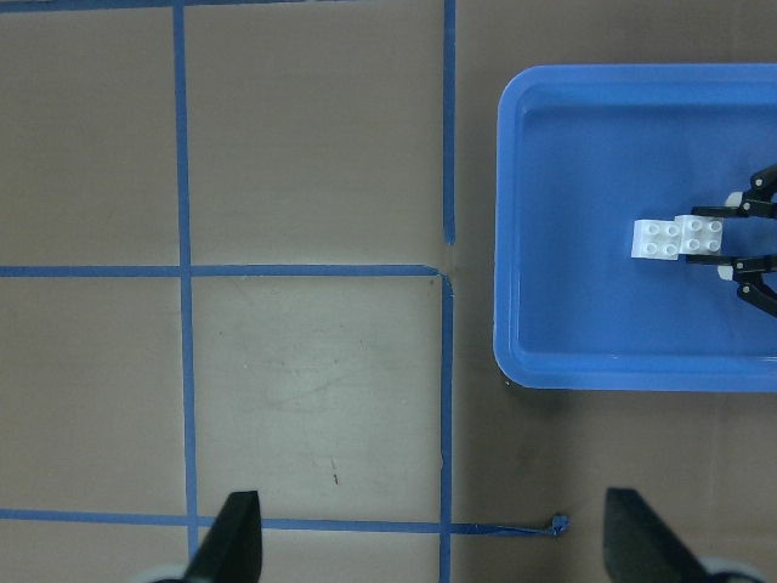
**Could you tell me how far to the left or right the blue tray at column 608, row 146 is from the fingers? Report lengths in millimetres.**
173 to the right

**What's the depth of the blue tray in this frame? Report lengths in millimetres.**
488

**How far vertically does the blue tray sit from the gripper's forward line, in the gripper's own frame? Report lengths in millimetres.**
147 up

